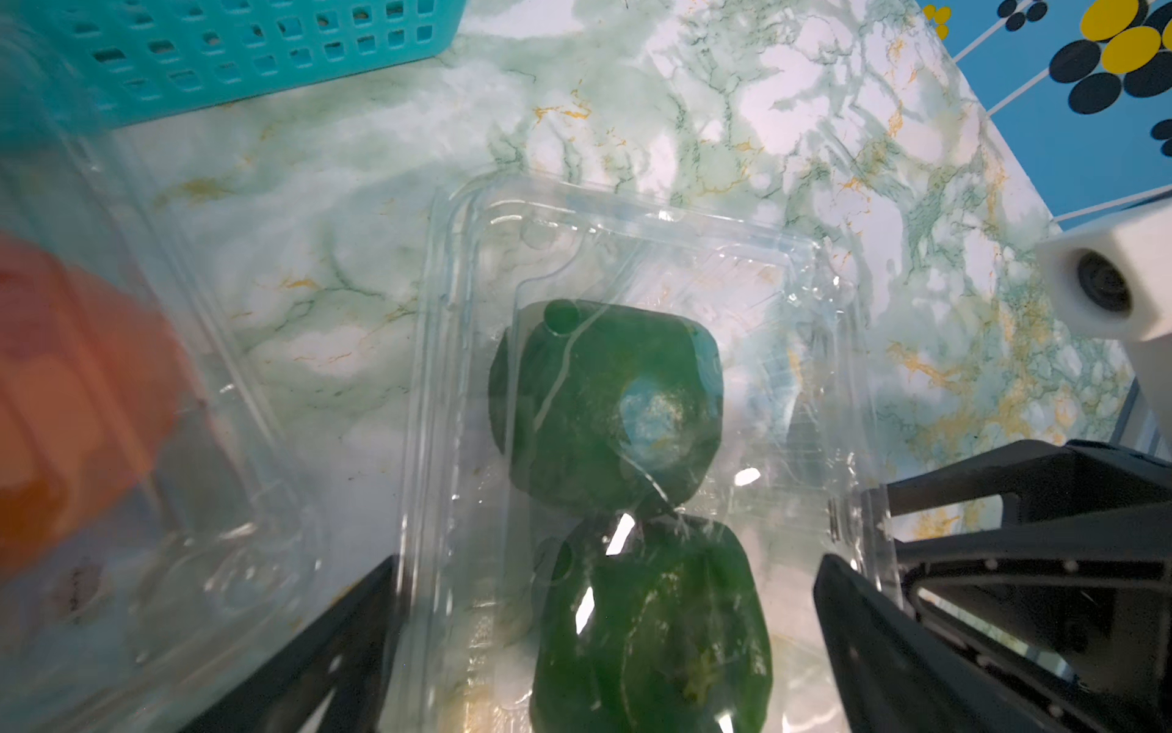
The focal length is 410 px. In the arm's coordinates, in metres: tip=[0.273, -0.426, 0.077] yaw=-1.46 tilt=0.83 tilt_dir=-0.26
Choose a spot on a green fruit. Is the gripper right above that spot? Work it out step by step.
Green fruit: pixel (657, 660)
Going straight down, the gripper lands at: (544, 538)
Offset right in the picture: about 0.013 m
Offset up in the picture: about -0.019 m
Picture right, in the arm's axes = (cos(yaw), sin(yaw)) = (cos(-1.46), sin(-1.46)) = (0.111, -0.994)
Picture up, in the arm's axes = (-sin(yaw), cos(yaw)) = (0.994, 0.111)
Move = offset right * picture right + offset up * picture up = 0.013 * (0.111, -0.994) + (-0.019) * (0.994, 0.111) = (-0.017, -0.015) m
New position = tip + move = (0.273, -0.426) + (-0.017, -0.015) = (0.256, -0.441) m
Distance to move = sqrt((-0.017)^2 + (-0.015)^2) = 0.023 m
Lined up (within 0.02 m)? 0.023 >= 0.02, so no
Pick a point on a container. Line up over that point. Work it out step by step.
Container: pixel (559, 266)
Going straight down, the gripper lands at: (544, 538)
Offset right in the picture: about 0.002 m
Offset up in the picture: about 0.101 m
Picture right, in the arm's axes = (cos(yaw), sin(yaw)) = (cos(-1.46), sin(-1.46)) = (0.111, -0.994)
Picture up, in the arm's axes = (-sin(yaw), cos(yaw)) = (0.994, 0.111)
Move = offset right * picture right + offset up * picture up = 0.002 * (0.111, -0.994) + 0.101 * (0.994, 0.111) = (0.101, 0.009) m
New position = tip + move = (0.273, -0.426) + (0.101, 0.009) = (0.374, -0.417) m
Distance to move = sqrt(0.101^2 + 0.009^2) = 0.101 m
Lined up already (within 0.02 m)? 0.101 >= 0.02, so no
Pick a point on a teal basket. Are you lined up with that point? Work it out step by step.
Teal basket: pixel (160, 57)
Going straight down, the gripper lands at: (544, 538)
Offset right in the picture: about -0.121 m
Offset up in the picture: about 0.125 m
Picture right, in the arm's axes = (cos(yaw), sin(yaw)) = (cos(-1.46), sin(-1.46)) = (0.111, -0.994)
Picture up, in the arm's axes = (-sin(yaw), cos(yaw)) = (0.994, 0.111)
Move = offset right * picture right + offset up * picture up = -0.121 * (0.111, -0.994) + 0.125 * (0.994, 0.111) = (0.111, 0.134) m
New position = tip + move = (0.273, -0.426) + (0.111, 0.134) = (0.384, -0.292) m
Distance to move = sqrt(0.111^2 + 0.134^2) = 0.174 m
Lined up (within 0.02 m)? 0.174 >= 0.02, so no
